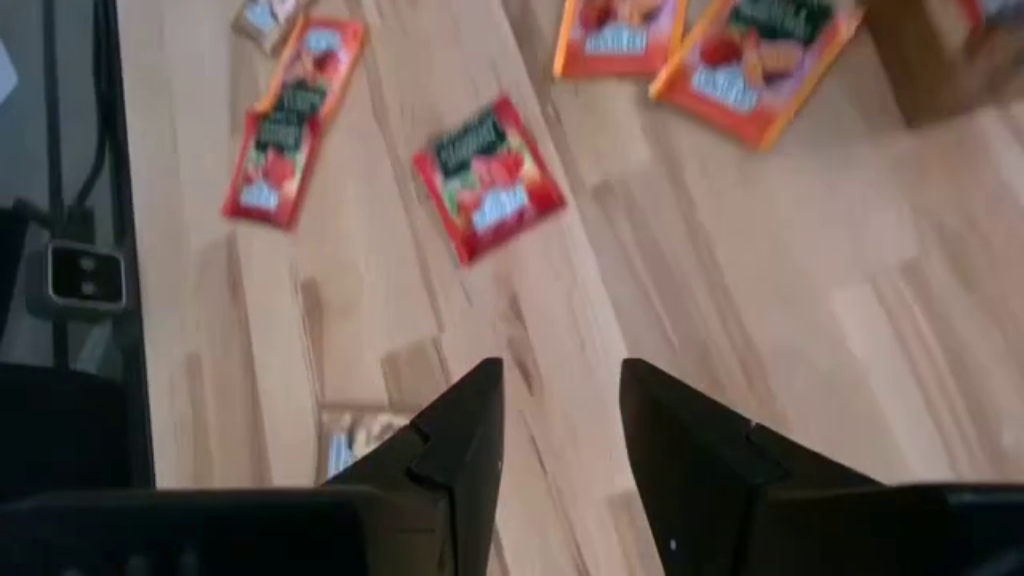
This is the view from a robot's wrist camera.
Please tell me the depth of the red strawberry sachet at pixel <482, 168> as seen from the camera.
28.4 centimeters.
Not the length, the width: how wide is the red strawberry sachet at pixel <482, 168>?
6.3 centimeters.
